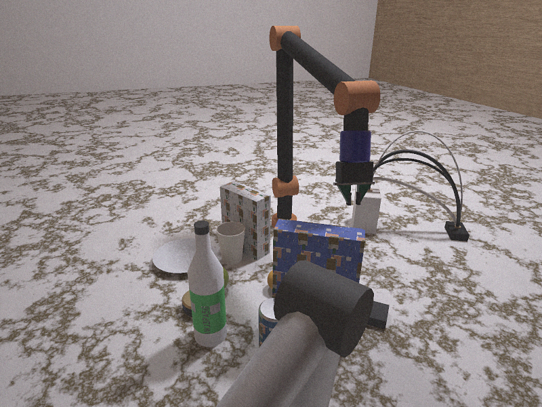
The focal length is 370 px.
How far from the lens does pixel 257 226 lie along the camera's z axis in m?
1.092

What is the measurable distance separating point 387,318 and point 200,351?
448 mm

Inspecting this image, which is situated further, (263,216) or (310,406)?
(263,216)

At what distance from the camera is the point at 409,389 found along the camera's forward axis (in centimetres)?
75.1

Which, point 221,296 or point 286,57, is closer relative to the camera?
point 221,296

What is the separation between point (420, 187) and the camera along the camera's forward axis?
5.440ft

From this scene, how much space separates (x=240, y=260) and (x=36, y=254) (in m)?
0.651

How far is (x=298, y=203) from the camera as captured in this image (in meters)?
1.506

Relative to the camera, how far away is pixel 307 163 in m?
1.918

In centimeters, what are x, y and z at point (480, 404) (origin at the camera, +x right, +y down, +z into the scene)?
(41.1, 39.3, 72.2)

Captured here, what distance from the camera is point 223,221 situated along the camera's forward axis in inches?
47.02

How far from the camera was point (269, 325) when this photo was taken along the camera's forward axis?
77.8 centimetres

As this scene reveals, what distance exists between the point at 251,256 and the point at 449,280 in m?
0.586

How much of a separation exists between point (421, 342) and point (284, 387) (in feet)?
2.001

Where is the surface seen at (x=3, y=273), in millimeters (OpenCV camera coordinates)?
(-782, 205, 1076)

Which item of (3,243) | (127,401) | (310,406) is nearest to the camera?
(310,406)

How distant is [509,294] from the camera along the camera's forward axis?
1.016 metres
